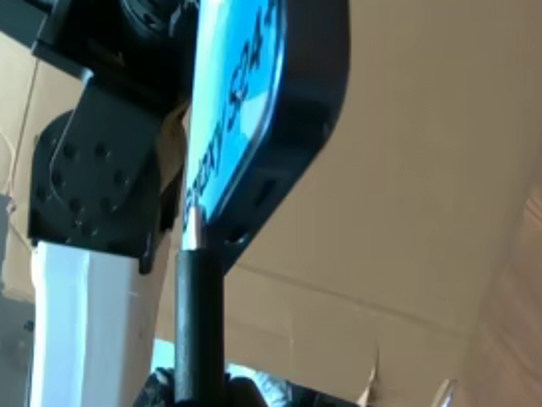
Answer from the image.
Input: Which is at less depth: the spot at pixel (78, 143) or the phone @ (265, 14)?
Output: The phone @ (265, 14)
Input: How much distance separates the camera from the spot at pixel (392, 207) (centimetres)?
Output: 88.4 cm
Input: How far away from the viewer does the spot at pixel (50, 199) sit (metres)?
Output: 0.280 m
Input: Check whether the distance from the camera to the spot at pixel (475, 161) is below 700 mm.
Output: No
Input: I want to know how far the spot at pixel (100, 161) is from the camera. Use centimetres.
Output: 27.3 cm
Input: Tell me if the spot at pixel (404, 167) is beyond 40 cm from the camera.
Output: Yes
